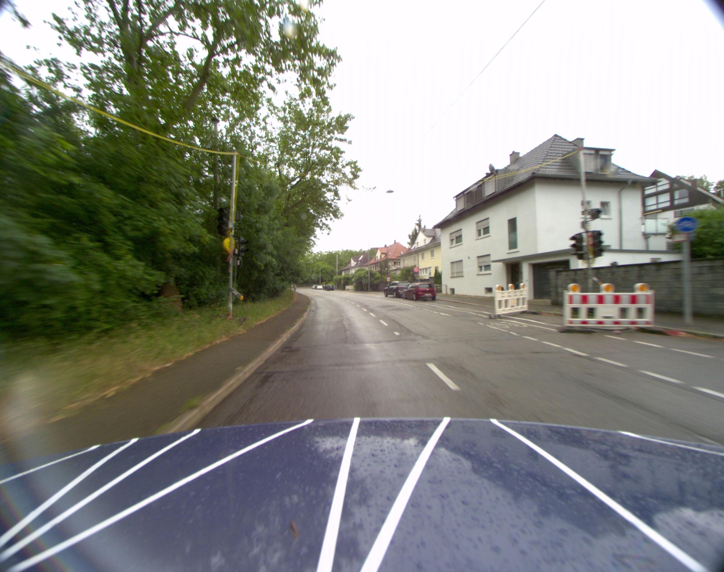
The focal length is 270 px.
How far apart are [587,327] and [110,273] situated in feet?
36.0

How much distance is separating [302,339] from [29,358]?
18.1ft

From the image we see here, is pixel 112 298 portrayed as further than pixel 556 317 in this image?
No

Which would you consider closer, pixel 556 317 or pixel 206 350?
pixel 206 350

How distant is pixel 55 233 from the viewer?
477cm

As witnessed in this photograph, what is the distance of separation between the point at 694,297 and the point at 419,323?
8022mm

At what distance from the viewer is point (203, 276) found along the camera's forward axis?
9.62 meters

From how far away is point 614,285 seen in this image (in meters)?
10.3

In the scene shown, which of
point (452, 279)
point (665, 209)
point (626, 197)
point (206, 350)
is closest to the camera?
point (206, 350)

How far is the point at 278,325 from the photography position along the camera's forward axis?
33.4 ft

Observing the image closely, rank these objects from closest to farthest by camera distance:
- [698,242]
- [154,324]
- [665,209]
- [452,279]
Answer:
[154,324]
[698,242]
[452,279]
[665,209]

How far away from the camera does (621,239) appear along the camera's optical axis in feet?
58.1

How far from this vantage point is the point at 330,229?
23.4m

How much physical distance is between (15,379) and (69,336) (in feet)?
4.80

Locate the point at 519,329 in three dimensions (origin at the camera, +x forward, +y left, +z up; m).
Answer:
(8.56, -5.02, -1.38)

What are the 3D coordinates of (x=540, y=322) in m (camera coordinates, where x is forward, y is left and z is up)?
(9.56, -6.34, -1.31)

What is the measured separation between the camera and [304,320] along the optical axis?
465 inches

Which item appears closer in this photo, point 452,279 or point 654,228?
point 654,228

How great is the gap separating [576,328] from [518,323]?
2243mm

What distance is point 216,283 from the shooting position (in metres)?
12.1

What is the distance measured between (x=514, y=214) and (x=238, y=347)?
1909 cm

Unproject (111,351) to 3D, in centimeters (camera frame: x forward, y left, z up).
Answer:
(449, 431, -112)

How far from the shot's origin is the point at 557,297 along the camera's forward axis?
1290 centimetres
